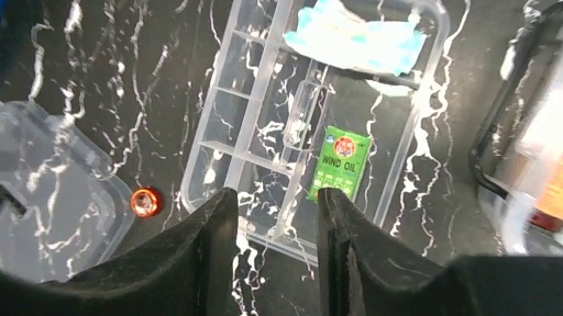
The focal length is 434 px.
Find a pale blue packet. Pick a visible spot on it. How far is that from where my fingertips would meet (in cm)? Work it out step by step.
Where the fingertips would meet: at (275, 195), depth ≈ 14.9 cm
Pale blue packet: at (360, 43), depth ≈ 31.5 cm
Ahead = object depth − fingertip depth = 31.5 − 14.9 = 16.6 cm
Right of the fingertips ≈ 5.2 cm
Down from the fingertips ≈ -9.2 cm
Total distance = √(ahead² + right² + down²) = √(16.6² + 5.2² + (-9.2)²) = 19.7 cm
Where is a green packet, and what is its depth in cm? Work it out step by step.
Pixel: (340, 162)
Opposite edges: (317, 162), (362, 173)
Span in pixels = √((362 − 317)² + (173 − 162)²) = 46 px
True span ≈ 3.3 cm
Distance from the camera = focal length × true span / span in pixels = 434 × 3.3 / 46 = 31.1 cm
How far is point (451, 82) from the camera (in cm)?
31.1
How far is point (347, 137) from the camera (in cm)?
31.0
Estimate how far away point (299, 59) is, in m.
0.34
